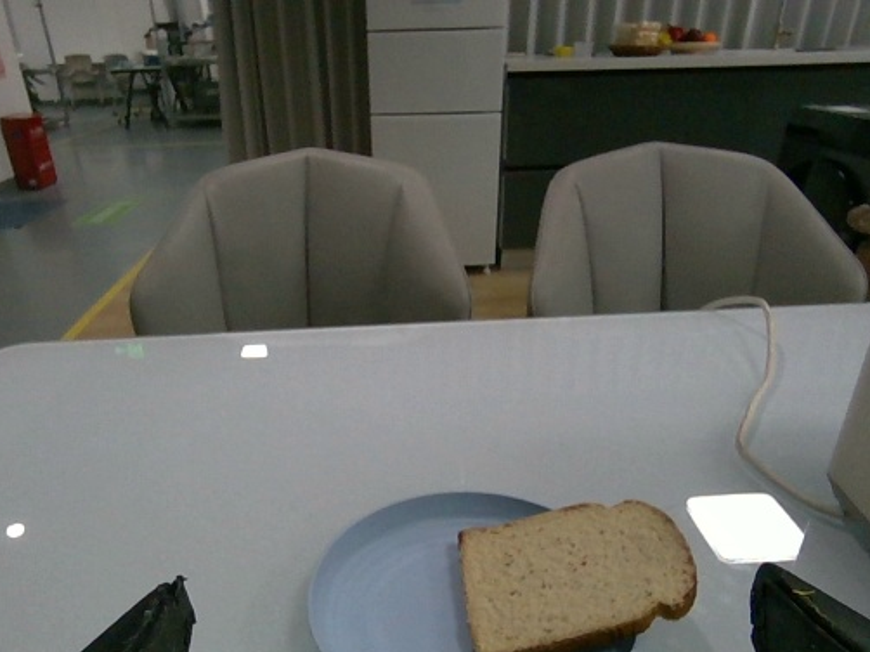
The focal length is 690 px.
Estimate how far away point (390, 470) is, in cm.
58.4
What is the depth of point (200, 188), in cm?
101.2
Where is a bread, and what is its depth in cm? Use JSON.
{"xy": [564, 581], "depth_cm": 40.7}
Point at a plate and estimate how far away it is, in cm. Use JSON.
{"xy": [385, 602], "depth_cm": 44.2}
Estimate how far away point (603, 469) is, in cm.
57.1
